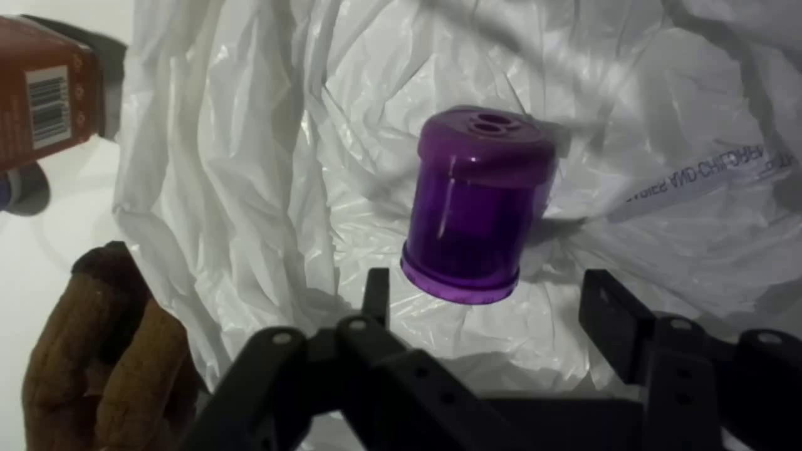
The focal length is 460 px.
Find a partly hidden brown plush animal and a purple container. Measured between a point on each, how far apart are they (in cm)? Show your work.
Partly hidden brown plush animal: at (109, 386), depth ~ 20.2 cm
Purple container: at (485, 151), depth ~ 13.7 cm
Difference in the image plane ~ 17.9 cm
Depth difference = 20.2 - 13.7 = 6.5 cm
Total distance = sqrt(difference in the image plane**2 + depth difference**2) = sqrt(17.9**2 + 6.5**2) = 19.0 cm
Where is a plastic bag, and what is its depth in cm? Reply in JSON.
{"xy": [285, 91], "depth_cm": 16.5}
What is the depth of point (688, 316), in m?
0.19
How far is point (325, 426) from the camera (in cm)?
18.4
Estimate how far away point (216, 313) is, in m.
0.20
